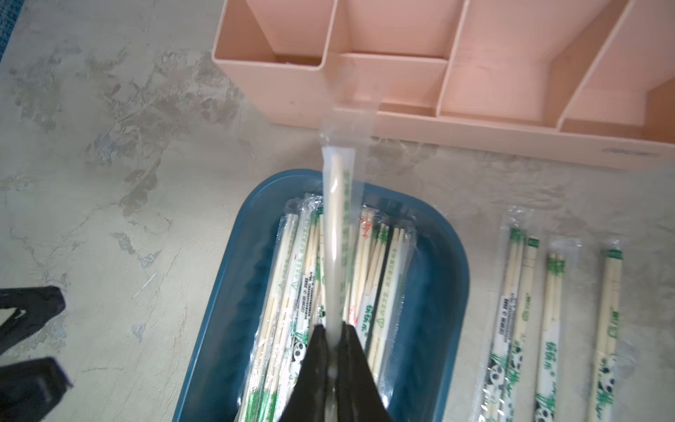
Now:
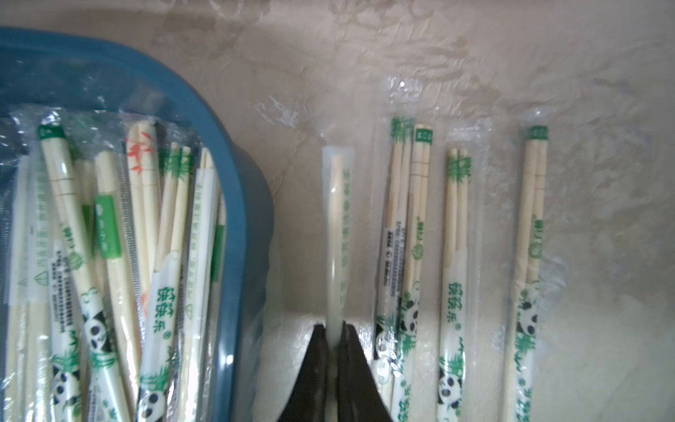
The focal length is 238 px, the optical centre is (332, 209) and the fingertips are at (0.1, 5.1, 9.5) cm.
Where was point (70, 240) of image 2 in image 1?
[318, 267]
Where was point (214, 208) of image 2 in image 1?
[401, 264]
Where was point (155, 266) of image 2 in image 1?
[365, 291]
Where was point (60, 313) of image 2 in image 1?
[306, 307]
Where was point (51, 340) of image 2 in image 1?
[296, 322]
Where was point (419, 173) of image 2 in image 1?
[529, 265]
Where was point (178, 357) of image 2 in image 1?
[369, 349]
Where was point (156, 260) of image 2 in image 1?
[366, 288]
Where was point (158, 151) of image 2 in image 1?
[374, 227]
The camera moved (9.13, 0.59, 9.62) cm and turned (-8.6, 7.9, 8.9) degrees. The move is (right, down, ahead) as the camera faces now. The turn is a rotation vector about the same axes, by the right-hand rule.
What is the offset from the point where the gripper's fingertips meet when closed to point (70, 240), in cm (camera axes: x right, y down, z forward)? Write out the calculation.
Match in image 1: (318, 267)
Lens distortion: small
With the camera's turn undone = (318, 267) rotated by (8.6, -7.9, -8.9) degrees = (292, 235)
Disparity in x = 292 − 70 = 222 px
Pixels from centre = 292 − 332 = -40 px
Depth = (focal length × move right − pixels from centre × move ahead) ÷ disparity = (238 × 9.13 − (-40) × 9.62) ÷ 222 = (2172.94 − (-384.8)) ÷ 222 = 2557.74 ÷ 222 = 11.5 cm
Right of the camera ≈ -12.8 cm
Down from the camera ≈ 1.4 cm
From the fingertips = (right, down, depth) − fingertips = (-12.8, 1.4, 11.5) − (0.1, 5.1, 9.5) = (-12.9, -3.7, 2.0) cm
Between the fingers? no
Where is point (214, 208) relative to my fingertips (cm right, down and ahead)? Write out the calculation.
Match in image 1: (401, 264)
Lens distortion: small
With the camera's turn undone = (401, 264) rotated by (8.6, -7.9, -8.9) degrees = (370, 218)
Disparity in x = 370 − 214 = 156 px
Pixels from centre = 370 − 332 = 38 px
Depth = (focal length × move right − pixels from centre × move ahead) ÷ disparity = (238 × 9.13 − 38 × 9.62) ÷ 156 = (2172.94 − 365.56) ÷ 156 = 1807.38 ÷ 156 = 11.6 cm
Right of the camera = (x − centre x) × depth ÷ focal length = (214 − 332) × 11.6 ÷ 238 = -5.8 cm
Down from the camera = (y − centre y) × depth ÷ focal length = (208 − 209) × 11.6 ÷ 238 = 0.0 cm
From the fingertips = (right, down, depth) − fingertips = (-5.8, 0.0, 11.6) − (0.1, 5.1, 9.5) = (-5.9, -5.1, 2.1) cm
Between the fingers? no
